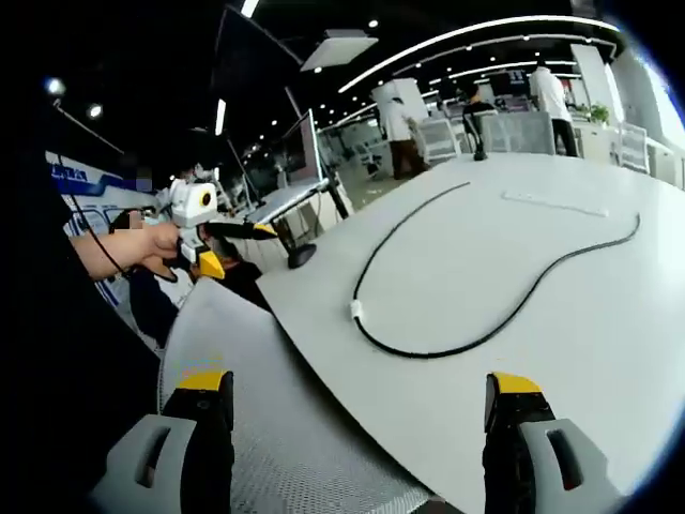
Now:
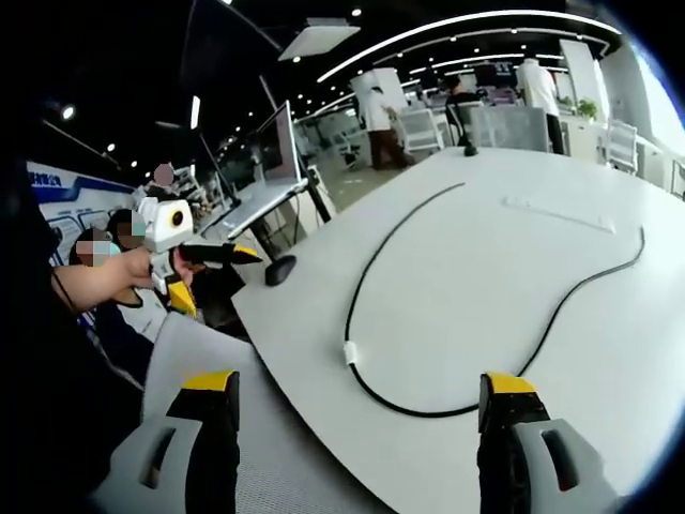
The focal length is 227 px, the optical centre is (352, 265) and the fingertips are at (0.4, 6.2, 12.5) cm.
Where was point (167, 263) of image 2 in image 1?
[196, 237]
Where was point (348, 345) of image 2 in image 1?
[354, 303]
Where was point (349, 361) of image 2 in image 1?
[354, 314]
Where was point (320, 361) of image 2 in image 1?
[331, 320]
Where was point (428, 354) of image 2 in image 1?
[425, 310]
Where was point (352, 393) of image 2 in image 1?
[356, 342]
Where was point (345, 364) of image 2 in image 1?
[351, 319]
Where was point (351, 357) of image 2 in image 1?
[356, 311]
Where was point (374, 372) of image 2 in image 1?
[376, 324]
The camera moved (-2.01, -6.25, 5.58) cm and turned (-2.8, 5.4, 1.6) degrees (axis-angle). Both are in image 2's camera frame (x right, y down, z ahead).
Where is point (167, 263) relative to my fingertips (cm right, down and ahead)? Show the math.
Match in image 1: (196, 237)
Lens distortion: too large to triangulate
Depth ≈ 21.8 cm
Right of the camera ≈ -23.5 cm
Down from the camera ≈ -0.2 cm
Offset = (right, down, depth) - fingertips = (-23.5, -0.2, 21.8) - (0.4, 6.2, 12.5) = (-23.9, -6.4, 9.3) cm
Between the fingers? no
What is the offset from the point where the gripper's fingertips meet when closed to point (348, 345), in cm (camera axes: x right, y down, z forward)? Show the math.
Match in image 1: (354, 303)
Lens distortion: small
Corrected for the turn = (354, 303) rotated by (2.8, -5.4, -1.6) degrees = (334, 292)
Shift in y = 292 - 345 = -53 px
Pixels from centre = 292 - 265 = 27 px
Depth = (focal length · move down - pixels from centre · move ahead) / shift = (227 · (-6.25) - 27 · 5.58) / (-53) = (-1418.75 - 150.66) / (-53) = -1569.41 / (-53) = 29.6 cm
Right of the camera ≈ -0.5 cm
Down from the camera ≈ 10.8 cm
Offset = (right, down, depth) - fingertips = (-0.5, 10.8, 29.6) - (0.4, 6.2, 12.5) = (-0.9, 4.6, 17.1) cm
Between the fingers? no
